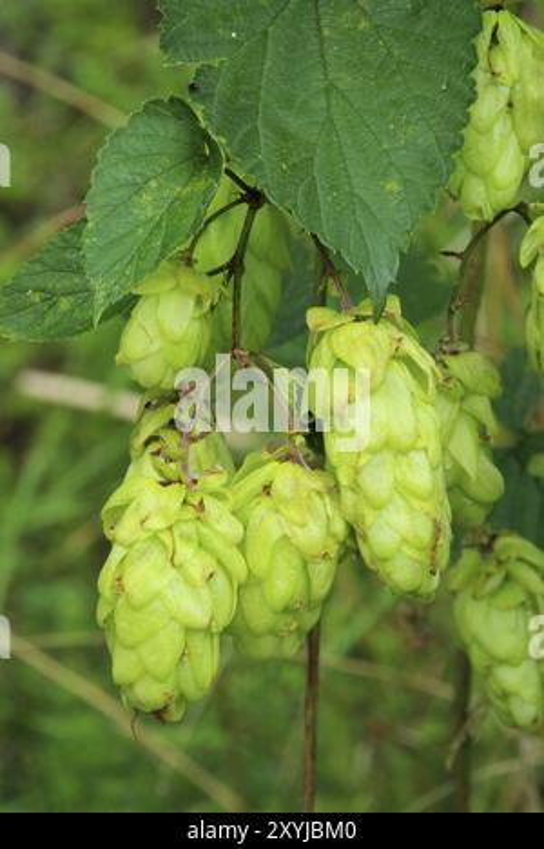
depth from camera for the large green leaf at [147, 196]
(Unit: centimetres) Don't use digits. thirty-six centimetres
Does the hop cone at [171, 572] sit beyond the 50 centimetres mark from the camera? Yes or no? no
Estimate the camera's range to point [412, 429]. (Unit: centimetres) Don't use digits. thirty-five centimetres
Can you tell if point [532, 98] is closer to the camera than point [537, 458]? Yes or no? yes
please estimate depth for point [512, 401]
(Unit: centimetres) Don't use digits. fifty centimetres
